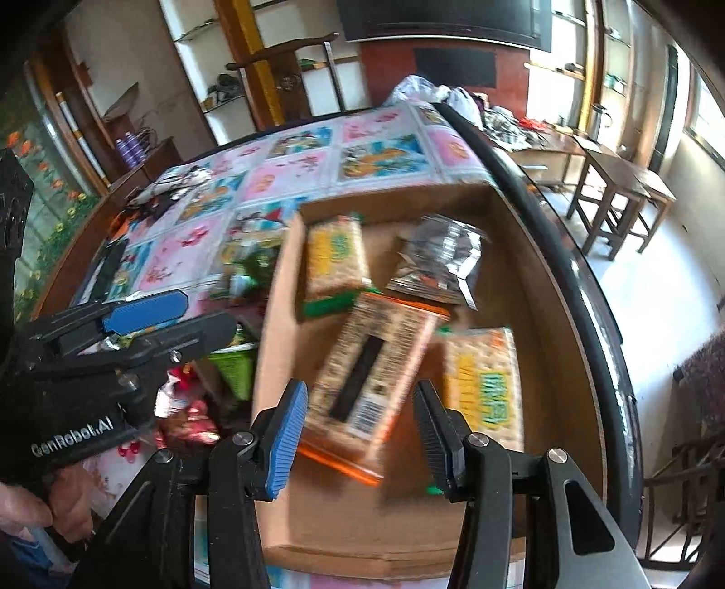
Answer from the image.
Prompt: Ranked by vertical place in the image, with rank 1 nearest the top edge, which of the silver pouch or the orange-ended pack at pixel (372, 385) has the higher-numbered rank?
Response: the orange-ended pack

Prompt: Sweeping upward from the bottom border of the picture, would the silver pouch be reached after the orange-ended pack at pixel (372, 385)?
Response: yes

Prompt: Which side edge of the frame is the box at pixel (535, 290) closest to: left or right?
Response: right

